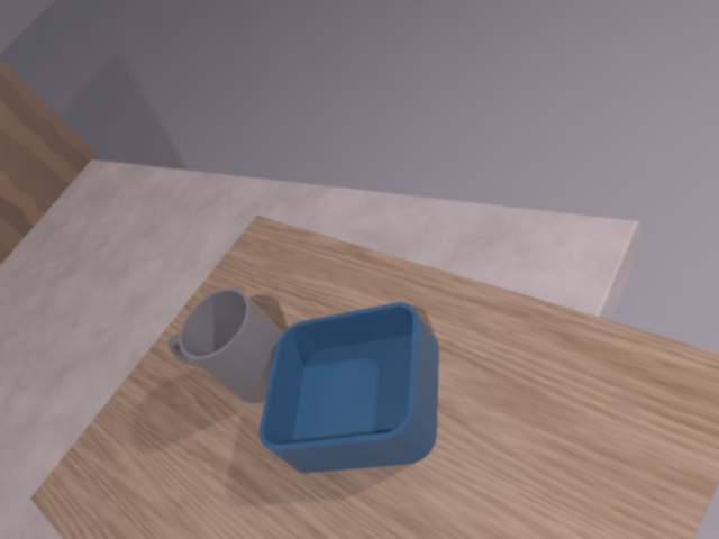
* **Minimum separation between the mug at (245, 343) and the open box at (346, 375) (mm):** 9 millimeters
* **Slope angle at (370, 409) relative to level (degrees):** 0°
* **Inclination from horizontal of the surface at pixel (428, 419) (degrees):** 90°
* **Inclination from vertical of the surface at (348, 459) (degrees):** 0°
